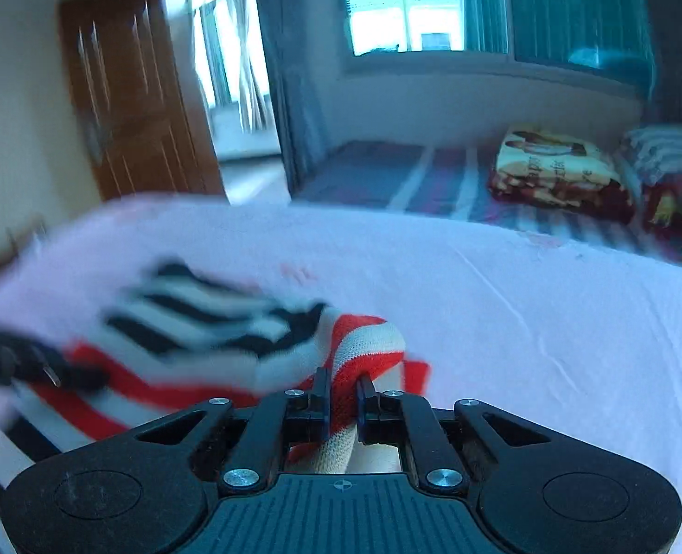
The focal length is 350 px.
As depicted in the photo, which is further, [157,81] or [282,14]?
[157,81]

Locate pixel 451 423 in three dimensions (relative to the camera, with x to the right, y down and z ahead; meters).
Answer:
(0.029, 0.038, 0.081)

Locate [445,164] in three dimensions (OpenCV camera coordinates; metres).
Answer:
(0.421, -0.462, 1.310)

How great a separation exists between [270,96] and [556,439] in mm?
1840

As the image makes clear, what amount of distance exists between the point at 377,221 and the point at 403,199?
2.543 feet

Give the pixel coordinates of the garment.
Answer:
(366, 345)

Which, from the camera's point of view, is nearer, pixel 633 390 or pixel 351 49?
pixel 633 390

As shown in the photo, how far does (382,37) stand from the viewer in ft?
4.94

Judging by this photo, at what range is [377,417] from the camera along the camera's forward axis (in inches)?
3.60

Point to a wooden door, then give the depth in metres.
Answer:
(130,94), 1.553 metres

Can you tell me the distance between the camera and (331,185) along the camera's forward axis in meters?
1.24

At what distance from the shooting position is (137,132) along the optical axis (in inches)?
65.74

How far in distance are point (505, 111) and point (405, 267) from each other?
4.873ft

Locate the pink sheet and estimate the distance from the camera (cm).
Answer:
[529,321], 20.3 cm

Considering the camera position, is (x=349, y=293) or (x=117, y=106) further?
(x=117, y=106)

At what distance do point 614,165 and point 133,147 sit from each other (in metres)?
2.35

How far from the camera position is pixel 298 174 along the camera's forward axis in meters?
1.73

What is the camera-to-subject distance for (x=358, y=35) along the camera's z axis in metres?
1.50

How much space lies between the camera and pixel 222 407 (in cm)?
8.3

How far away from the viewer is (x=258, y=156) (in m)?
3.34
